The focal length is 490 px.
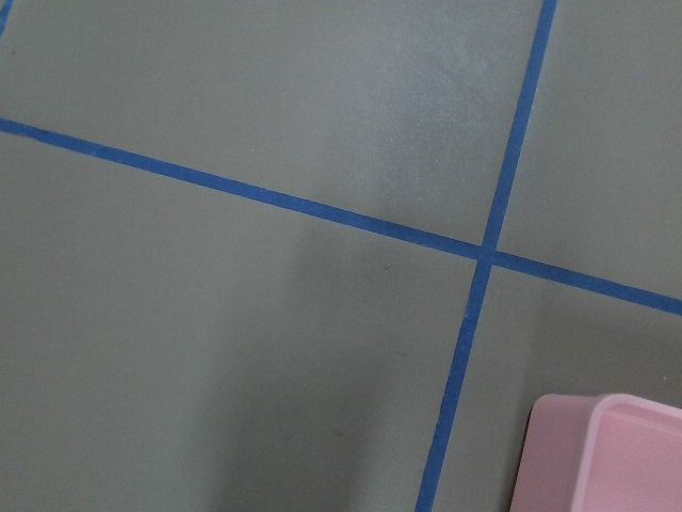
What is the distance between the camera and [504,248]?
33.1 centimetres

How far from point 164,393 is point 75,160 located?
0.180 meters

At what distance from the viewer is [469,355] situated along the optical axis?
321mm

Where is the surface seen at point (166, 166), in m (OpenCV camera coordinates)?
(-0.126, -0.063, 0.352)

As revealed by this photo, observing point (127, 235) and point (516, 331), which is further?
point (127, 235)

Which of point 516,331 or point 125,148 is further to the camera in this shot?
point 125,148

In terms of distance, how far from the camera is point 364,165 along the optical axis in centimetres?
34.5

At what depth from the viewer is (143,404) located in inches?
12.81

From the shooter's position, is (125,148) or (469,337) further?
(125,148)

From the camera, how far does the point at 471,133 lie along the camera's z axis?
34.5 cm

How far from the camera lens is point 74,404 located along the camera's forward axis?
328mm

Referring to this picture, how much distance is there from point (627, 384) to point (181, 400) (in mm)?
288

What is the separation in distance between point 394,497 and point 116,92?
34.3 centimetres

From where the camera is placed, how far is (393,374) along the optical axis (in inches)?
12.64

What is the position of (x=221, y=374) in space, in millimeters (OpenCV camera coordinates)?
(-80, 80, 327)

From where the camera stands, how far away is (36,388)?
33.1 centimetres

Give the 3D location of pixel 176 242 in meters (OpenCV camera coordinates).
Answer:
(-0.116, -0.008, 0.343)

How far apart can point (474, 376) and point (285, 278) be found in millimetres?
140

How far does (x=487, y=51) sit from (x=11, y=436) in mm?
422

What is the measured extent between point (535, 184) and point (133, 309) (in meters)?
0.288

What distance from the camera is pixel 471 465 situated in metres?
0.310
